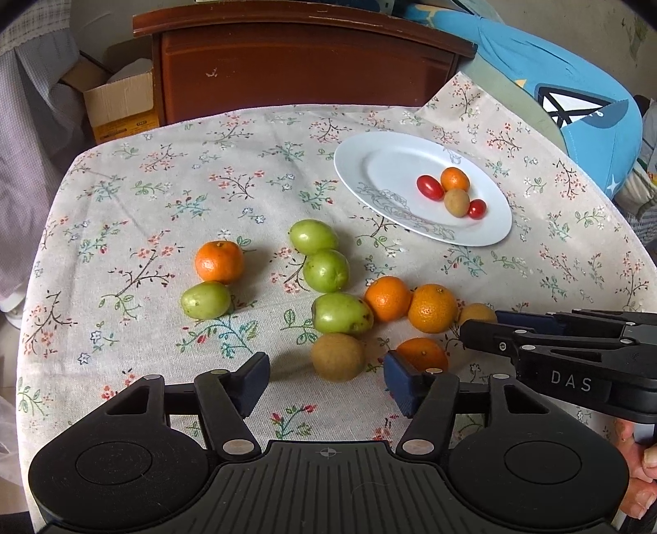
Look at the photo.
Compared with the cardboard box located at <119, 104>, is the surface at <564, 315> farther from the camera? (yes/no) no
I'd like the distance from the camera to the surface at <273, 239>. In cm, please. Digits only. 23.4
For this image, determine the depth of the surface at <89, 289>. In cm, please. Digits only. 17.6
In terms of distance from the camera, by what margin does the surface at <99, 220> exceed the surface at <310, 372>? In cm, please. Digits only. 4.4
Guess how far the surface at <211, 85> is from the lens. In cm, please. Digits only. 30.7
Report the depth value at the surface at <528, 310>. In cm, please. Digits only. 22.8
